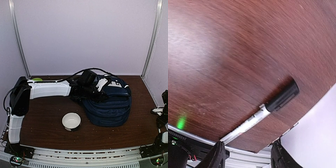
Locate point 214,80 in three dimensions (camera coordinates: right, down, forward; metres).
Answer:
(-0.036, -0.004, 0.110)

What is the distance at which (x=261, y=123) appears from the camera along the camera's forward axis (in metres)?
0.151

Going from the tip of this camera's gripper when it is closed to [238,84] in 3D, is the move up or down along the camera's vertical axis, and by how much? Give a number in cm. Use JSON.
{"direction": "up", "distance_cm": 5.3}

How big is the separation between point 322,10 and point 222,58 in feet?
0.338

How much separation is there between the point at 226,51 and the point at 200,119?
9.6 centimetres

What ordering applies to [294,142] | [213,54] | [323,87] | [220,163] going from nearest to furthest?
[220,163] → [213,54] → [323,87] → [294,142]

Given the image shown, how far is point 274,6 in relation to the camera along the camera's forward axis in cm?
8.0

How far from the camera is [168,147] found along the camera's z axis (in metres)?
0.130

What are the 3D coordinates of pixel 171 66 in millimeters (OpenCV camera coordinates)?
(-78, -17, 97)

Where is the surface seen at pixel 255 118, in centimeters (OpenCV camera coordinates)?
(0.4, 3.9, 13.2)

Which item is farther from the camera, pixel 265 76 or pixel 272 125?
pixel 272 125

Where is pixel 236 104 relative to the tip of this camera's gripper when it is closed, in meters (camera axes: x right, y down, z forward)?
(-0.014, -0.032, 0.036)

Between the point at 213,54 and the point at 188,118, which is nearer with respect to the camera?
the point at 213,54

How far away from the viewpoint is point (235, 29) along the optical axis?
0.286ft

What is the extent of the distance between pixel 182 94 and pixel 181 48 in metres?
0.052

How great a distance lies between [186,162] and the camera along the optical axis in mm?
142

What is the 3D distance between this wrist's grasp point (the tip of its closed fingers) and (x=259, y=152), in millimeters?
139

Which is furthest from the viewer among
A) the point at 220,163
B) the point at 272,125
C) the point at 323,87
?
the point at 272,125

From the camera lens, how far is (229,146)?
0.181 m

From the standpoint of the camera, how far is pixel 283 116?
0.148 m

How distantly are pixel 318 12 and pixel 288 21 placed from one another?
0.109ft

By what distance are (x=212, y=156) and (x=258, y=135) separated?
11.2 centimetres

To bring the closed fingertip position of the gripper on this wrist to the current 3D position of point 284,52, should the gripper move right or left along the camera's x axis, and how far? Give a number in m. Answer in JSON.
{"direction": "right", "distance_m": 0.033}

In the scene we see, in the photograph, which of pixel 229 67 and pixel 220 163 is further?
pixel 229 67

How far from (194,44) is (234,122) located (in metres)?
0.104

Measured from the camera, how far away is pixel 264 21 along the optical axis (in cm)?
8.6

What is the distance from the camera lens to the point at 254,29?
89 millimetres
